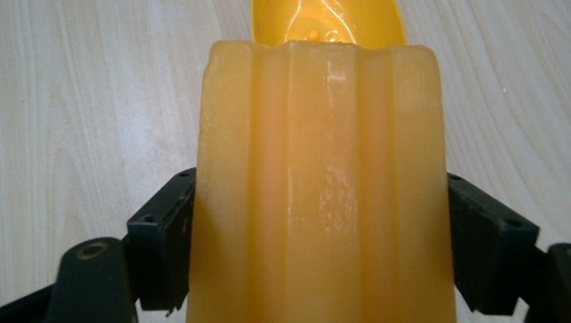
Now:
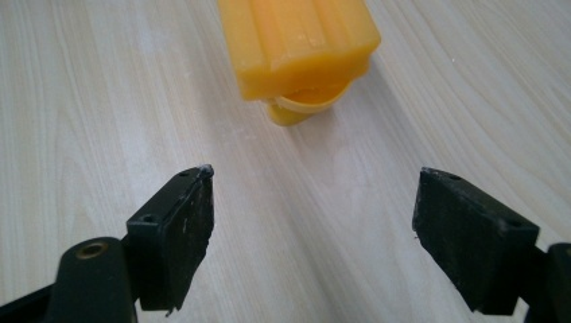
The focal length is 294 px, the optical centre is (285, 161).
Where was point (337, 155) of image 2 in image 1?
hidden
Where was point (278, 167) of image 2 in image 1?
hidden
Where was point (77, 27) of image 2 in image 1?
out of view
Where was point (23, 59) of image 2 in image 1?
[12, 21]
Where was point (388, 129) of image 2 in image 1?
hidden
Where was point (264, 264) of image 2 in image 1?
hidden
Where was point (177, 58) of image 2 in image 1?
[189, 44]
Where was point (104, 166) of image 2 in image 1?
[100, 164]
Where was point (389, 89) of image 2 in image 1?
hidden
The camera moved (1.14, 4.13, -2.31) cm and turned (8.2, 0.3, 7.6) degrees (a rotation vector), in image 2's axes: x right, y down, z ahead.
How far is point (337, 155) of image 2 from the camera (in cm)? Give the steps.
In image 1: hidden, so can't triangulate
Depth by eye ≈ 20.8 cm
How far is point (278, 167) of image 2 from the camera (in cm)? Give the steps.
In image 1: hidden, so can't triangulate
Depth by eye ≈ 20.5 cm
